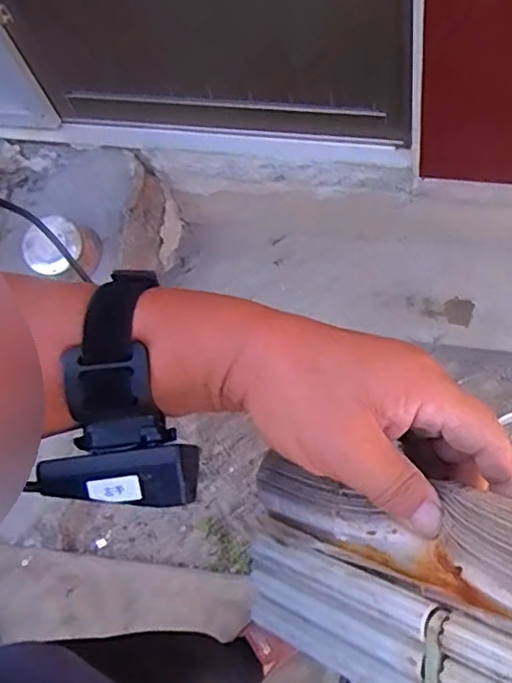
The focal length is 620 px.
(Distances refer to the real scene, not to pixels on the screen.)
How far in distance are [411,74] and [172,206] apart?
72.8 cm

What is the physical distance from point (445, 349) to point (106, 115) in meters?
0.964

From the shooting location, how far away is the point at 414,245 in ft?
4.618

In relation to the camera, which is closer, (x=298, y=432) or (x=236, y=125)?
(x=298, y=432)

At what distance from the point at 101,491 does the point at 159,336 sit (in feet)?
0.269

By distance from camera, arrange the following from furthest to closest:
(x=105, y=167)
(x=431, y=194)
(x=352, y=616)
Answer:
(x=105, y=167) > (x=431, y=194) > (x=352, y=616)

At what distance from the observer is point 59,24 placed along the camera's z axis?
1.484m

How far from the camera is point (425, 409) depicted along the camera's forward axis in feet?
0.893

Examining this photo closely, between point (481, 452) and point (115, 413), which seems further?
point (115, 413)

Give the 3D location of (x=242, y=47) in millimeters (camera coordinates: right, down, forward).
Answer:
(-32, -848, 1749)

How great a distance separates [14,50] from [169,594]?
50.85 inches

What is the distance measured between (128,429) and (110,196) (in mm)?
1300

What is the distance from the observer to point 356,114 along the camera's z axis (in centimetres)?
122.0

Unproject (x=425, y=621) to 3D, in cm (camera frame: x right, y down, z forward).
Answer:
(7.5, 12.1, 26.9)

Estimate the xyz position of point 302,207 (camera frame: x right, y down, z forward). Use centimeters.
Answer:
(11.6, -32.1, 145.7)

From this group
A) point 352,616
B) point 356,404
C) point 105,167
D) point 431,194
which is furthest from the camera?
point 105,167

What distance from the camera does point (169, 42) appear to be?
1671 mm

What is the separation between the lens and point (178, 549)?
54.56 inches

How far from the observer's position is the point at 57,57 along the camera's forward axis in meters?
1.603

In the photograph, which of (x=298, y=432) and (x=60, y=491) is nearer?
(x=298, y=432)

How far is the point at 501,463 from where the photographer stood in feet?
0.895

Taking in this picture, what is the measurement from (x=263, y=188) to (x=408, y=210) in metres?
0.343

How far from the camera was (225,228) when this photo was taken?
1.607 meters
